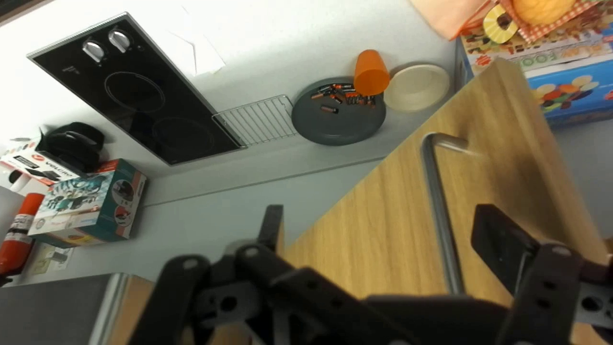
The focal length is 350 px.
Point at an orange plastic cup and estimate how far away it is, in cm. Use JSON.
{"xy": [370, 72], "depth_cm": 75.3}
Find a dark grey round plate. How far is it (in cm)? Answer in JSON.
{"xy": [334, 132], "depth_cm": 100.9}
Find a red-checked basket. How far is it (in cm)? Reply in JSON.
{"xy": [532, 33], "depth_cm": 64.7}
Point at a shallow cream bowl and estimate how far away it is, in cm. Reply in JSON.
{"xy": [417, 88], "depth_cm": 89.1}
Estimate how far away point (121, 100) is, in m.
0.939
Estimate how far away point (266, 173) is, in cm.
112.0
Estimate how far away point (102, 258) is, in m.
1.216
